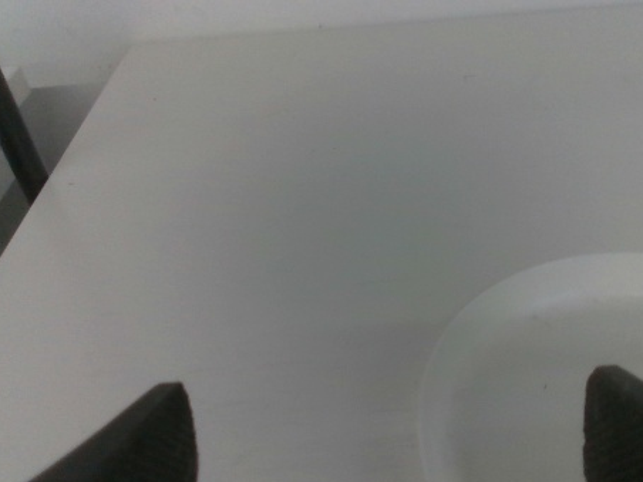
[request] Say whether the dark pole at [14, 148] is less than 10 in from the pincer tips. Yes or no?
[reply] no
